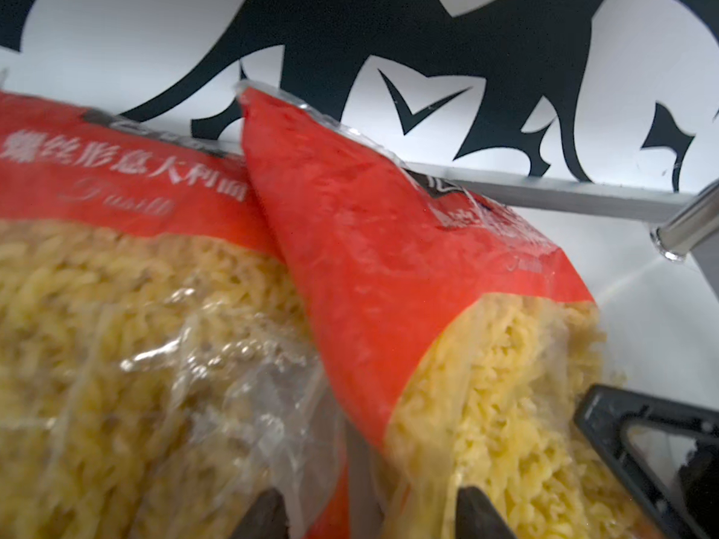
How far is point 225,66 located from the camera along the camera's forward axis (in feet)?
0.97

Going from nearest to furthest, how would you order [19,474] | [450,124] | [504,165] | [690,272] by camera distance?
1. [19,474]
2. [690,272]
3. [450,124]
4. [504,165]

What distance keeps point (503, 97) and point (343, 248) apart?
1.065 ft

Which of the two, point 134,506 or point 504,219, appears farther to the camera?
point 504,219

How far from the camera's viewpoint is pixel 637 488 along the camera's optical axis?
0.12 meters

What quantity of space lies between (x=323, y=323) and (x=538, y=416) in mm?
80

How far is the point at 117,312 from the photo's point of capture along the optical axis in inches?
4.42

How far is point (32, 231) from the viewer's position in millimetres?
113

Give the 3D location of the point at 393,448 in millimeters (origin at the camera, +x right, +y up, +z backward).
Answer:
(8, -40, -95)

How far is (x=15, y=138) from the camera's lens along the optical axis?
0.423ft

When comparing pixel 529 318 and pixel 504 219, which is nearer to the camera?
pixel 529 318

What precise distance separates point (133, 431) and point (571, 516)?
0.426ft

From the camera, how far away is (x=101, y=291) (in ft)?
0.37

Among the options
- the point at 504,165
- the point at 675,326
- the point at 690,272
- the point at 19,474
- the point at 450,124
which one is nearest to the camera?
the point at 19,474

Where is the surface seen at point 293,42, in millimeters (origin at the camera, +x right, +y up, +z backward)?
(-47, 152, -296)

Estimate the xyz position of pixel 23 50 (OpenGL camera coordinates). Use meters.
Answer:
(-0.207, 0.126, -0.256)

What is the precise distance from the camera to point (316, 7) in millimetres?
282

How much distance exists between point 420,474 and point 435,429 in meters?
0.01

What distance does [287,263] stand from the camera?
0.390 feet

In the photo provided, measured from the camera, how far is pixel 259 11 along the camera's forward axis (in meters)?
0.28

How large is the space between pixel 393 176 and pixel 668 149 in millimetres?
491

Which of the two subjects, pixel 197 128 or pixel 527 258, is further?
pixel 197 128

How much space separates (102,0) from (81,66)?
0.04 meters
